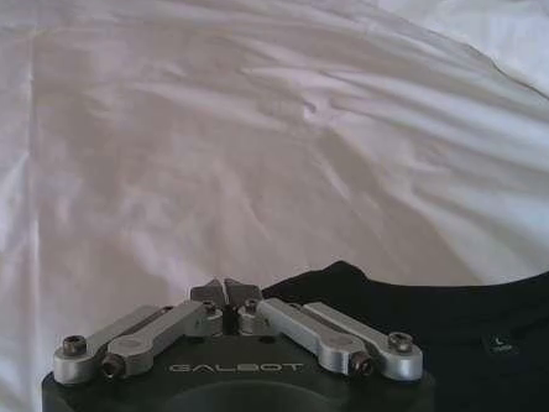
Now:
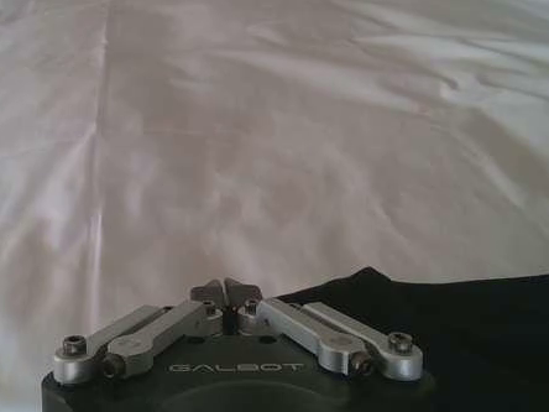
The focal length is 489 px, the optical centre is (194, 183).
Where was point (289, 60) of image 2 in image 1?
[188, 90]
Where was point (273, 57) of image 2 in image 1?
[175, 88]
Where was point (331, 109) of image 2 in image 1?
[219, 131]
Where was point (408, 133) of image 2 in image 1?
[275, 148]
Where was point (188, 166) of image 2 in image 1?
[105, 181]
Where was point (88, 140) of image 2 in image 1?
[22, 164]
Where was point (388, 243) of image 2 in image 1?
[253, 230]
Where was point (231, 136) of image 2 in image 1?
[140, 156]
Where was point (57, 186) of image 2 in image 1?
out of view
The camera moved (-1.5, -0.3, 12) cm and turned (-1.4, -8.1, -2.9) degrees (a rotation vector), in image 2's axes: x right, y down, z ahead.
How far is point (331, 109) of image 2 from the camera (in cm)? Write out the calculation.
Same point in image 1: (219, 131)
Lens distortion: small
Without the rotation = (219, 131) rotated by (1.4, 8.1, 2.9) degrees = (292, 121)
Shift in x = 292 - 331 = -39 px
Pixels from centre = 292 - 194 = 98 px
Depth = (focal length · move right - pixels from centre · move ahead) / shift = (489 · (-1.5) - 98 · 12) / (-39) = (-733.5 - 1176) / (-39) = -1909.5 / (-39) = 49.0 cm
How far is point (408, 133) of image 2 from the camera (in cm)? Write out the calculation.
Same point in image 1: (275, 148)
Lens distortion: small
Without the rotation = (275, 148) rotated by (1.4, 8.1, 2.9) degrees = (351, 141)
Shift in x = 351 - 408 = -57 px
Pixels from centre = 351 - 194 = 157 px
Depth = (focal length · move right - pixels from centre · move ahead) / shift = (489 · (-1.5) - 157 · 12) / (-57) = (-733.5 - 1884) / (-57) = -2617.5 / (-57) = 45.9 cm
